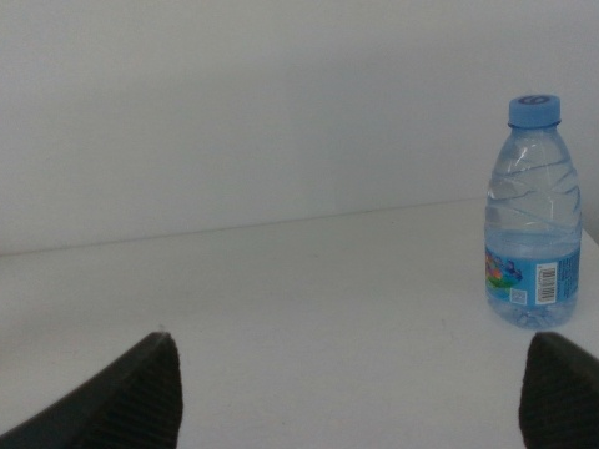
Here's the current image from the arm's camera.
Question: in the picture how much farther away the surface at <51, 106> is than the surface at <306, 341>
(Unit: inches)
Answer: 7.3 in

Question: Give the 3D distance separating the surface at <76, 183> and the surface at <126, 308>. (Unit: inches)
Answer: 8.3 in

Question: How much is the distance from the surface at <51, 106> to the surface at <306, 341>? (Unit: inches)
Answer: 15.6 in

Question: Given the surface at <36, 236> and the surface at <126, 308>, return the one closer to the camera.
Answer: The surface at <126, 308>

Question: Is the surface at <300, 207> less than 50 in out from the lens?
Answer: Yes

